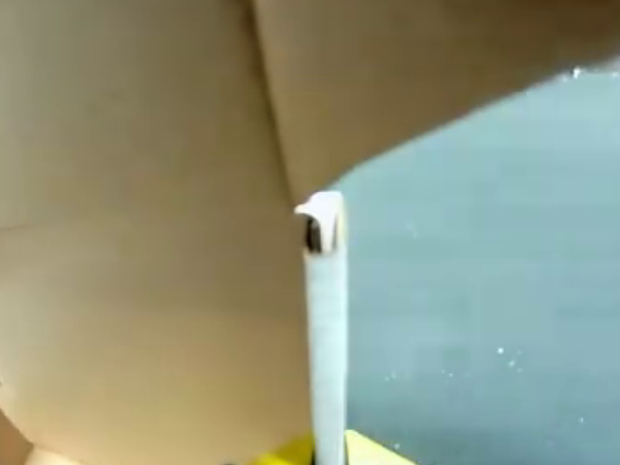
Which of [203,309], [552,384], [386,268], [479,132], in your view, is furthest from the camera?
[479,132]

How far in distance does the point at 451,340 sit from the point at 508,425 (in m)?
0.063

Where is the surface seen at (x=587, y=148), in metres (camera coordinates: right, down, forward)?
(0.233, -0.083, 0.246)

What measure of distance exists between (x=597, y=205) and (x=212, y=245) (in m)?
0.247

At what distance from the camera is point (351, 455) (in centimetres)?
8.1

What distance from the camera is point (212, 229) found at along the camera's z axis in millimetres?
93

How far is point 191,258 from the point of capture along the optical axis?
9.9cm

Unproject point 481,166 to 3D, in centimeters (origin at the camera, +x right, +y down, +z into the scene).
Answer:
(15.5, -6.5, 30.9)

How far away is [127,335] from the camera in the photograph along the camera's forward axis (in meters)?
0.113

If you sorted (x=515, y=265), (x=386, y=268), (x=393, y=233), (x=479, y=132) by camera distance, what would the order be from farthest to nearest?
(x=479, y=132) → (x=393, y=233) → (x=386, y=268) → (x=515, y=265)

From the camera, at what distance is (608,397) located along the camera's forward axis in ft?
0.368

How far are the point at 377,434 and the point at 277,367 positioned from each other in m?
0.100

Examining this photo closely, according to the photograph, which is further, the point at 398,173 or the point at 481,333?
the point at 398,173

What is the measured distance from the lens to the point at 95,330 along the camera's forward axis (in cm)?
11.4

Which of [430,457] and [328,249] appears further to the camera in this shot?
[430,457]

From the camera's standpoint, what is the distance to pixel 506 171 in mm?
283

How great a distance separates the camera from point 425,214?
30.0 centimetres

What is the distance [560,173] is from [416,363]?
0.636ft

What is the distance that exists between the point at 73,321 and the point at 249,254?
0.079 metres

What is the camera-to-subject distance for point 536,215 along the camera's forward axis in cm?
22.6

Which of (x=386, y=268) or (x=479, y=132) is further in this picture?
(x=479, y=132)

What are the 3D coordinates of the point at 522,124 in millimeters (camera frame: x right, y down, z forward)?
(217, -122, 330)

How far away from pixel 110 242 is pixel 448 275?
20.2 centimetres
